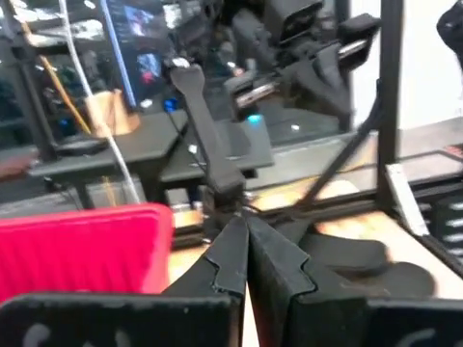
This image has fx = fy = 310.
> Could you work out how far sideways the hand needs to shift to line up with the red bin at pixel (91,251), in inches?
Left by 8.3 in
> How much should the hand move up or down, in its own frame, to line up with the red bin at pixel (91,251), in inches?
Down by 8.8 in
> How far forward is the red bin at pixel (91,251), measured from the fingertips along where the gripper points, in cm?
~32.4 cm
